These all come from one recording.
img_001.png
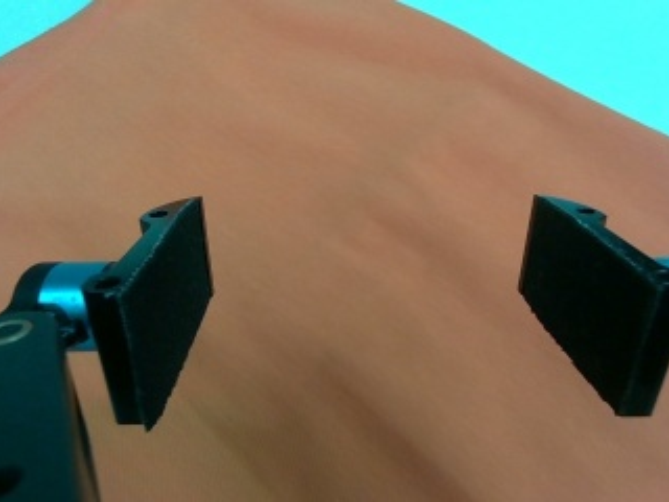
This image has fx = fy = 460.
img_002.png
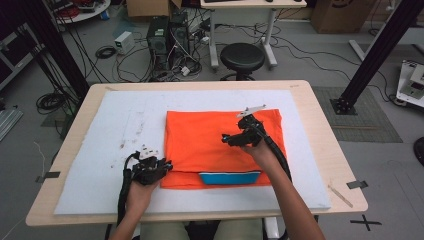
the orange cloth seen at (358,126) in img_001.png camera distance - 204 millimetres.
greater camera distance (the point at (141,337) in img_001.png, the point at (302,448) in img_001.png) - The point at (302,448) in img_001.png.
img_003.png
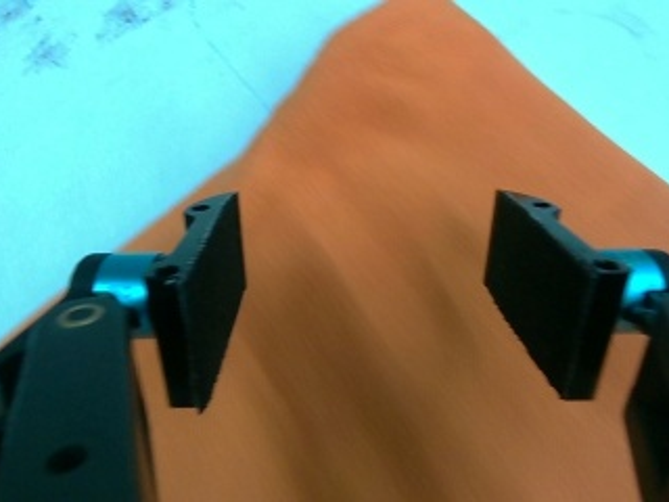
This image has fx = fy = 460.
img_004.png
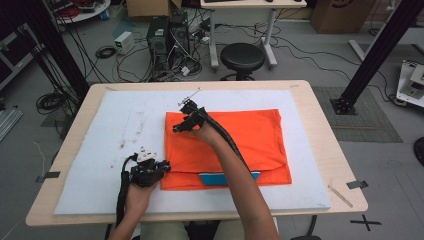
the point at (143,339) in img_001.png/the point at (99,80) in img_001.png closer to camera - The point at (143,339) in img_001.png.
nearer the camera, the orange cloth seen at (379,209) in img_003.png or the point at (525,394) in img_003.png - The point at (525,394) in img_003.png.
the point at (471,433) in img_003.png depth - 114 millimetres.
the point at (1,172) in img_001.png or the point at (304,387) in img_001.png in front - The point at (304,387) in img_001.png.
